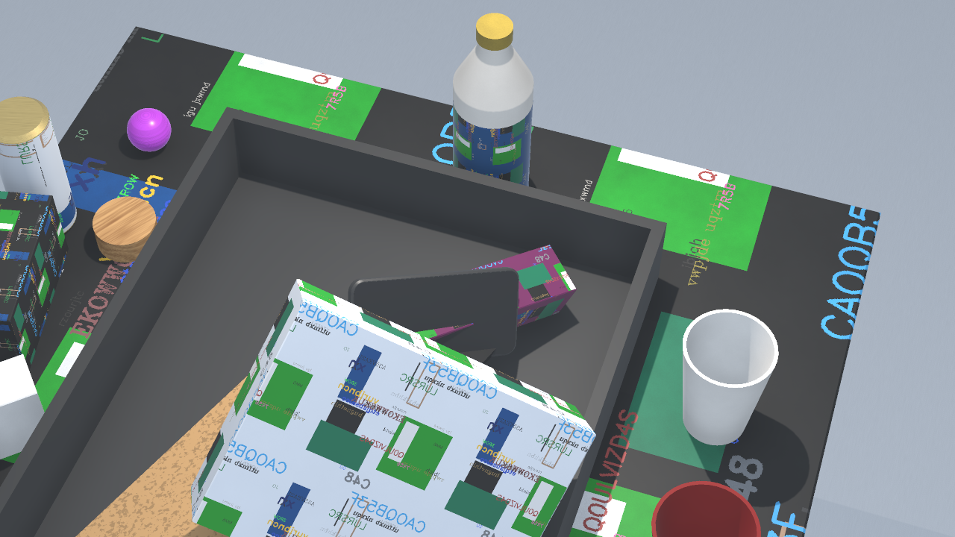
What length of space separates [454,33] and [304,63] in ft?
0.77

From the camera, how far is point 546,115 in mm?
2393

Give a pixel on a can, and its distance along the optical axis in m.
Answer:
(33, 155), 1.365 m

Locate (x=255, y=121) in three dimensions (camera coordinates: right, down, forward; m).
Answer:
(-0.194, -0.129, 1.440)

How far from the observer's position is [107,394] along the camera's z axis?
4.382ft

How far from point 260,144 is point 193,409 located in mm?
255

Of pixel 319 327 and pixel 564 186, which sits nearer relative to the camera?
pixel 319 327

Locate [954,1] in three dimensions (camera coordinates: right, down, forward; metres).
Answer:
(0.738, -0.414, 2.549)

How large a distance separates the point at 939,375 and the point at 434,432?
118.3 centimetres

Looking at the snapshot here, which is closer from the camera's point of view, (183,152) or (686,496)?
(686,496)

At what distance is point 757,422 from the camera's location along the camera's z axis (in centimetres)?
134.3

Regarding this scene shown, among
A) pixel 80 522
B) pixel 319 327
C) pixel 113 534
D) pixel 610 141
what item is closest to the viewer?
pixel 319 327

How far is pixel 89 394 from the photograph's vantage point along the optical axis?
129.9 centimetres

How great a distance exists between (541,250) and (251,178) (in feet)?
0.95

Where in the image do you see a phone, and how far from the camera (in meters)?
(448,305), 1.302 meters

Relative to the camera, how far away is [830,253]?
1452mm

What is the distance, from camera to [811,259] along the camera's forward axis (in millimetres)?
1447

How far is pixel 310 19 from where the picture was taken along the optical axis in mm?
2511

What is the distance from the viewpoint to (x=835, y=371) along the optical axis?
137.5cm
